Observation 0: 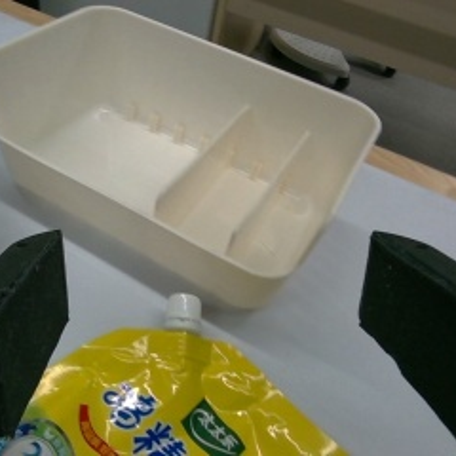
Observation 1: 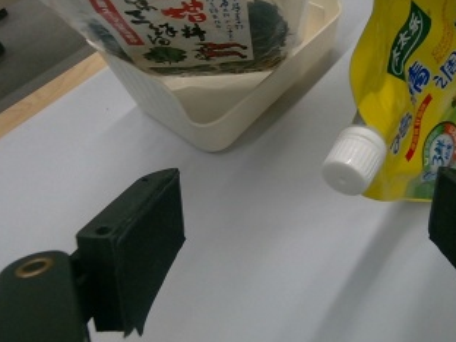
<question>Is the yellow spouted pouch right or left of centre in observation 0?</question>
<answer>left</answer>
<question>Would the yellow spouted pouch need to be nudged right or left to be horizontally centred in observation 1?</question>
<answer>left</answer>
